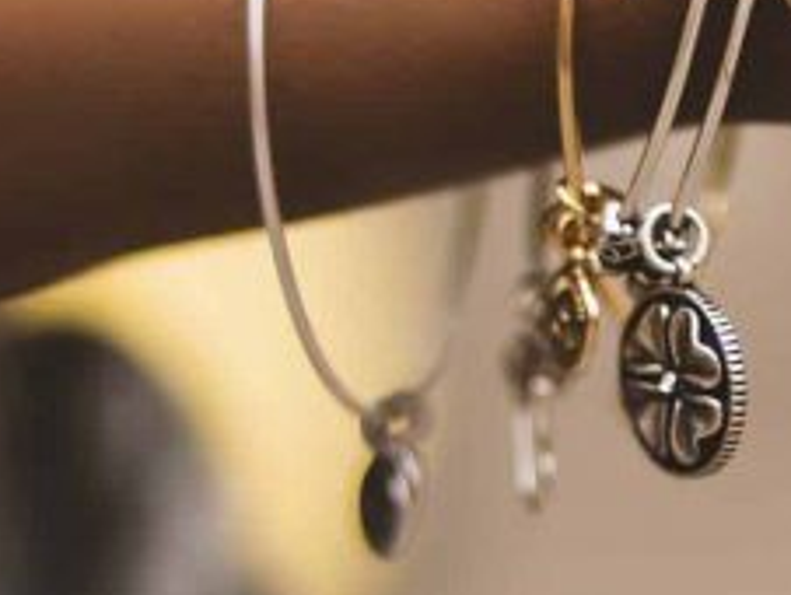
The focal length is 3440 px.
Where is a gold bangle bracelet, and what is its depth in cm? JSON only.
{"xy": [575, 190], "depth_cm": 31.0}
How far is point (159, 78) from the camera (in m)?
0.314
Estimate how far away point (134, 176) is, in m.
0.319
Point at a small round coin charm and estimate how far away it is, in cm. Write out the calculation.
Pixel: (684, 379)
Endpoints: (670, 285), (698, 474)
Size in the image = √((698 - 670)² + (474 - 285)²) = 191 px
Actual size ≈ 1.7 cm
Depth = focal length × actual size / size in the image = 3440 × 1.7 / 191 = 30.6 cm
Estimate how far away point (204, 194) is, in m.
0.322
